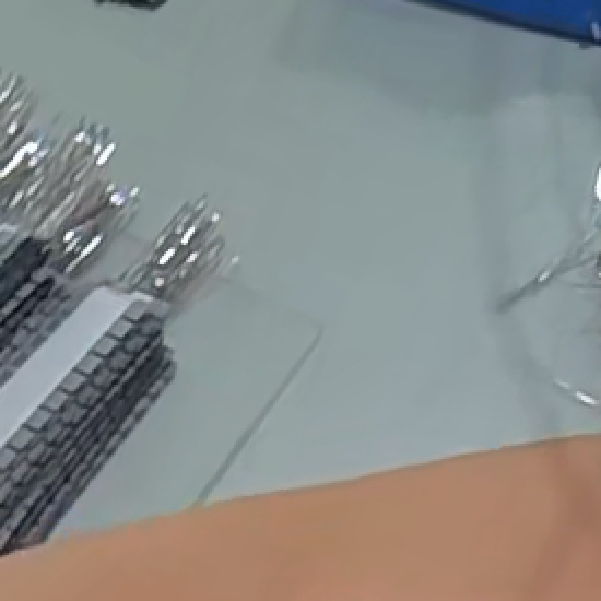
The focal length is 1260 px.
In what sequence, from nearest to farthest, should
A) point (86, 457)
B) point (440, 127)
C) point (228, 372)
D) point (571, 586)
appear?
point (571, 586)
point (86, 457)
point (228, 372)
point (440, 127)

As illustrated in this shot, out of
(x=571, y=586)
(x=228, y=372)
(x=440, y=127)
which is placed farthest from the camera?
(x=440, y=127)

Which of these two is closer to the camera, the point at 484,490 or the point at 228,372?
the point at 484,490

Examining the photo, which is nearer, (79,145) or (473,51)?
(79,145)

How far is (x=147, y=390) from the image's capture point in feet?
1.826

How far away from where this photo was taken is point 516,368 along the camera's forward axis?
0.576 metres

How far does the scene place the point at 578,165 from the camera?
0.659 m

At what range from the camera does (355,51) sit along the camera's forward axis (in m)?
0.693

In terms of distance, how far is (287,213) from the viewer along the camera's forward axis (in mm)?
716

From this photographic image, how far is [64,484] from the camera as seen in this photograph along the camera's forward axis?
523mm

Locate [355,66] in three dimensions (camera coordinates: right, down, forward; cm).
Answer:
(3.0, -12.8, 68.6)

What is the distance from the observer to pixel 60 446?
518 millimetres

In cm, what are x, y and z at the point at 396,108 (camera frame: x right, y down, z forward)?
(5.2, -10.4, 67.9)

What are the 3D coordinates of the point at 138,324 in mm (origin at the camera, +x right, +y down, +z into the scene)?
(-70, 10, 545)

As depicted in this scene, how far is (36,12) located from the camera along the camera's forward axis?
728 mm

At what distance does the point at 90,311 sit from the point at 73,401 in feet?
0.156

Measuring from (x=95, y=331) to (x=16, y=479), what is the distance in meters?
0.073

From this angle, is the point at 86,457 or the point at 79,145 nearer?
the point at 86,457

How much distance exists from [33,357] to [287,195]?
22.3 cm

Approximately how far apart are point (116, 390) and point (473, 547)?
261 mm

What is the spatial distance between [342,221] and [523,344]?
0.169 m

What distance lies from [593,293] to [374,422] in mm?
200

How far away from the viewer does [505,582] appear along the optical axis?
0.996 feet
